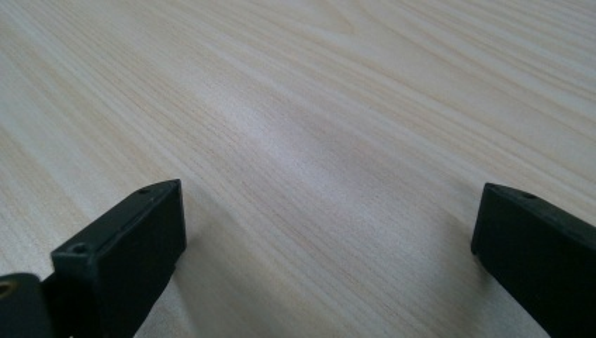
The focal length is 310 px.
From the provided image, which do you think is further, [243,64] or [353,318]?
[243,64]

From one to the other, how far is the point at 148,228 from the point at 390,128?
0.092m

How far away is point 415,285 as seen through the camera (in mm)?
94

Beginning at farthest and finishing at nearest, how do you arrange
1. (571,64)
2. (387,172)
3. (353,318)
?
(571,64), (387,172), (353,318)

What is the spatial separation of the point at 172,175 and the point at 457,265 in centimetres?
10.1

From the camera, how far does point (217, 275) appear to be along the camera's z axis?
0.096 metres

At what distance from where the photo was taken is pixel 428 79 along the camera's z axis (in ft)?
0.428

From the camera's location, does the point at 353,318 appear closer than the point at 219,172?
Yes

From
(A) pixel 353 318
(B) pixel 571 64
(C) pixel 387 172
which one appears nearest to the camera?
(A) pixel 353 318

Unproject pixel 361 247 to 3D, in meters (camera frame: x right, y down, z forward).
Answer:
(0.021, 0.025, 0.099)

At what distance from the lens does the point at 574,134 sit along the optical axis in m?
0.118

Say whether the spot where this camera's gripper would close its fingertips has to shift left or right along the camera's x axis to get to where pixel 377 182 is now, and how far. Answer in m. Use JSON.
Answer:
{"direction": "right", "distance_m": 0.020}

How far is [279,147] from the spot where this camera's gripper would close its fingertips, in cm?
2.2

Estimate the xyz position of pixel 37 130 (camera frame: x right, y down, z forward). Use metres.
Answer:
(-0.103, -0.015, 0.120)

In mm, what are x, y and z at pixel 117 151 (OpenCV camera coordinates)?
(-68, -7, 115)

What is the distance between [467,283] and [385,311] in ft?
0.090

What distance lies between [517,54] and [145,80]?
6.53 inches

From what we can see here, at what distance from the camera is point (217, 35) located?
143 mm

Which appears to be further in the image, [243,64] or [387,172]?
[243,64]

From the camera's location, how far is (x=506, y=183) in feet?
0.357

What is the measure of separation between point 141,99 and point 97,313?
98 millimetres

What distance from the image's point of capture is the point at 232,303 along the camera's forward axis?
3.62 inches

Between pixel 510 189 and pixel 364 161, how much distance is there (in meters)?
0.047

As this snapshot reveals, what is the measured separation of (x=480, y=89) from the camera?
12.8cm

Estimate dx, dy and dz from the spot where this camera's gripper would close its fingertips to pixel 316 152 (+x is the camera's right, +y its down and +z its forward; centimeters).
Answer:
(-0.2, -1.3, 0.2)

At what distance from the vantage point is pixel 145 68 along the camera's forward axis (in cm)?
13.4

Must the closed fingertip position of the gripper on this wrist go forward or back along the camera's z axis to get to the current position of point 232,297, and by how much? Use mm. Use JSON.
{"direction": "back", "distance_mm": 20}
